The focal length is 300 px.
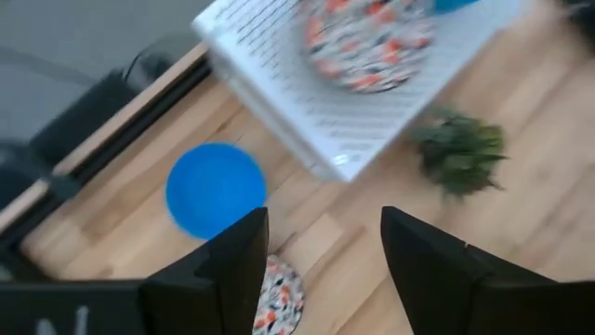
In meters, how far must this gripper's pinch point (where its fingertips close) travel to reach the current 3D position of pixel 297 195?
0.324

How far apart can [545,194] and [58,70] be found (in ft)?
5.305

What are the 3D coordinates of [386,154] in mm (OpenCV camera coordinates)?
(130, -25, 454)

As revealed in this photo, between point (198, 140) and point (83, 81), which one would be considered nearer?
point (198, 140)

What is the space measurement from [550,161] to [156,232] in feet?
2.056

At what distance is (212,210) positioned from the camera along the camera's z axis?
40.1 cm

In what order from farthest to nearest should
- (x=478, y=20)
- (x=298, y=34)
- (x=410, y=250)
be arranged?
(x=478, y=20) > (x=298, y=34) > (x=410, y=250)

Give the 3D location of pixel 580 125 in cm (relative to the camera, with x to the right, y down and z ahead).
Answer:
(47.9, -7.7, 50.8)

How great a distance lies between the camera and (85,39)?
122.1 cm

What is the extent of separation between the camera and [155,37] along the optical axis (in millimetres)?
1257

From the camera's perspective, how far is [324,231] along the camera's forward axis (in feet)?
1.432

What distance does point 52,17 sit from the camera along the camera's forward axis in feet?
3.964

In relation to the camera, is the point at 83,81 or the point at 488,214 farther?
the point at 83,81

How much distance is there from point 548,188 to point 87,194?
2.296 feet

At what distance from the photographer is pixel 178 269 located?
0.205ft

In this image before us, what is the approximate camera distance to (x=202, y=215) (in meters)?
0.393

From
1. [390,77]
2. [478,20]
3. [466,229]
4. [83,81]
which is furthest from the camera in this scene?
[83,81]

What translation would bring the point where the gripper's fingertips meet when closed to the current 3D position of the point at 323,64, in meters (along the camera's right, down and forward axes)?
(0.013, -0.119, 0.175)

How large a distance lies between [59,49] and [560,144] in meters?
1.642

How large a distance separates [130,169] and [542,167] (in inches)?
25.05

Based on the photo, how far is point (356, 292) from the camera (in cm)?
44.0

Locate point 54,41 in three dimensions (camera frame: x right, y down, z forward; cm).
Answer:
(-99.4, -52.2, 120.5)

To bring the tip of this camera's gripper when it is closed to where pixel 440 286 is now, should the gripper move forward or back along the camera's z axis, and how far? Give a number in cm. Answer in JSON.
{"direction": "back", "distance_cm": 3.9}

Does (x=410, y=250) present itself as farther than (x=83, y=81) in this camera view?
No

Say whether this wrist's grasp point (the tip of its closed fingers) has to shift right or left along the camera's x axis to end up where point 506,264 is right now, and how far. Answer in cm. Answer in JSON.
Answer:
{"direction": "right", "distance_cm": 3.5}

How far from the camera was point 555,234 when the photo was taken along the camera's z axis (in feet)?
1.614

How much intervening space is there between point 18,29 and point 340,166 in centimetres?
156.5
